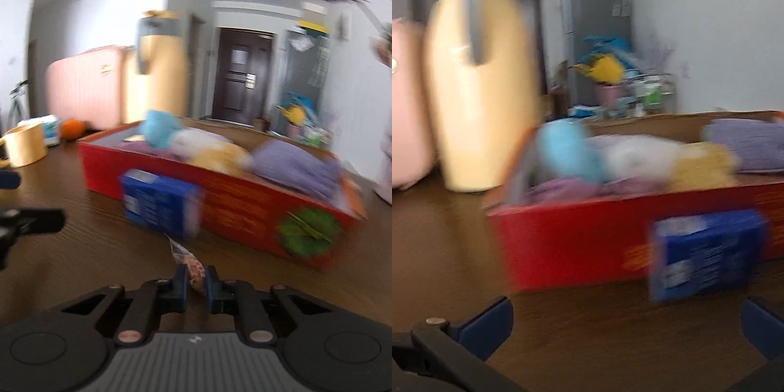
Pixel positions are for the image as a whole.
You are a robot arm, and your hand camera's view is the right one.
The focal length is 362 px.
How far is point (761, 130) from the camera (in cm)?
35.5
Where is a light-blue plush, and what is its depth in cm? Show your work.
Position in the image: (568, 152)
Endpoints: (545, 167), (590, 145)
Apparent size = sqrt((590 - 545)^2 + (167 - 145)^2) = 50 px
Actual size ≈ 4.3 cm
Distance = focal length * actual size / apparent size = 362 * 4.3 / 50 = 31.1 cm
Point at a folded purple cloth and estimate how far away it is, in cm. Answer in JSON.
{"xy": [770, 146], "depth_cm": 33.5}
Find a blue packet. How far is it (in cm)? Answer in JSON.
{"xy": [705, 258], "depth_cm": 21.9}
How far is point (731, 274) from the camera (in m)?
0.23
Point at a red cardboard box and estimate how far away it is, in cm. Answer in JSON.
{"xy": [582, 240], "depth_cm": 23.2}
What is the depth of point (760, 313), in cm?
11.8
